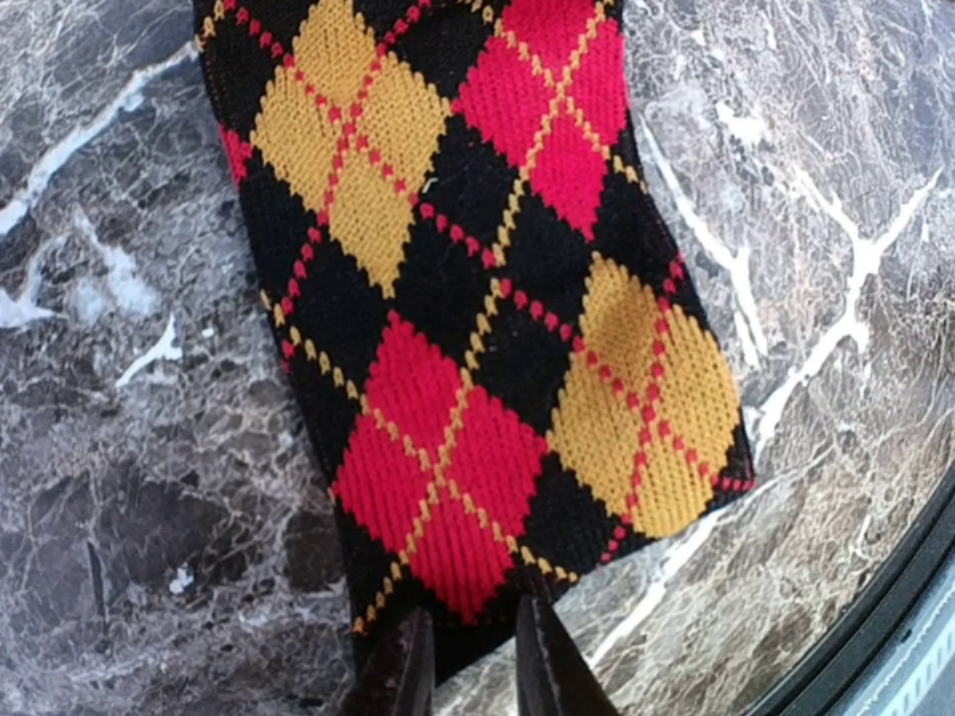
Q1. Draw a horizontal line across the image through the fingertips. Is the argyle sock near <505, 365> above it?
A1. yes

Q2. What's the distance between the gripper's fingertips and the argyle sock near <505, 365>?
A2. 4.9 cm

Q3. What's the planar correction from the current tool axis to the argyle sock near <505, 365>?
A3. 0.5 cm right, 4.1 cm up

